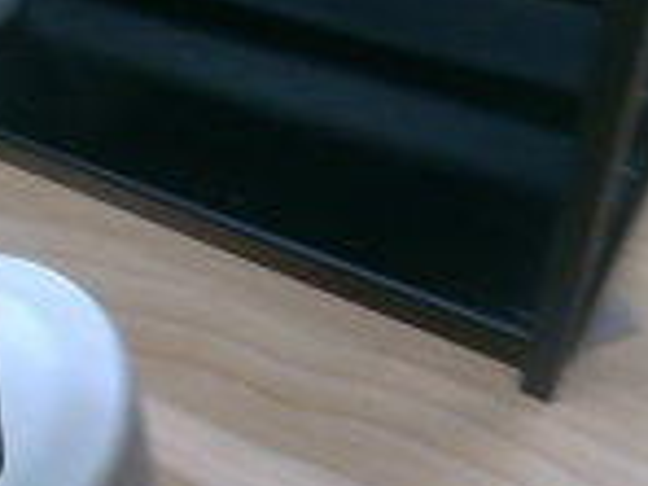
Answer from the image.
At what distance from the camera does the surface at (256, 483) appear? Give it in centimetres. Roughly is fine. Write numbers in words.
twenty-five centimetres
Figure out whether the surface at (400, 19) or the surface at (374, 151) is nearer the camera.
the surface at (374, 151)
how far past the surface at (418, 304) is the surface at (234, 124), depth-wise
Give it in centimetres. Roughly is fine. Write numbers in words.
six centimetres
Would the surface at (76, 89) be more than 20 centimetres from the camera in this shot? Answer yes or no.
yes
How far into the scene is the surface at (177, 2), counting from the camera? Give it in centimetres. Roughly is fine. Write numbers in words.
forty centimetres
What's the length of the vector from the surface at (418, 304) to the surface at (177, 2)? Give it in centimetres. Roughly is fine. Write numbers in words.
nineteen centimetres
